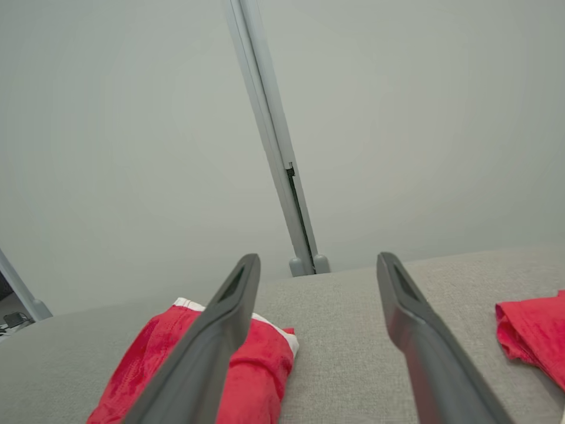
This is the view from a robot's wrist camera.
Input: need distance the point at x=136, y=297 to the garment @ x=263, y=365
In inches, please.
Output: 35.1 inches.
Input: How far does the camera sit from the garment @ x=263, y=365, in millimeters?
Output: 235 millimeters.
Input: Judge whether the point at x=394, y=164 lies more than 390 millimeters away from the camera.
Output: Yes.
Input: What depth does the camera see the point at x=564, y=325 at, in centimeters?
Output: 20.4 centimeters.
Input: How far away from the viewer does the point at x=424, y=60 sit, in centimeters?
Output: 59.2 centimeters.
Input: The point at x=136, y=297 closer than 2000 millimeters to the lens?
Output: Yes.
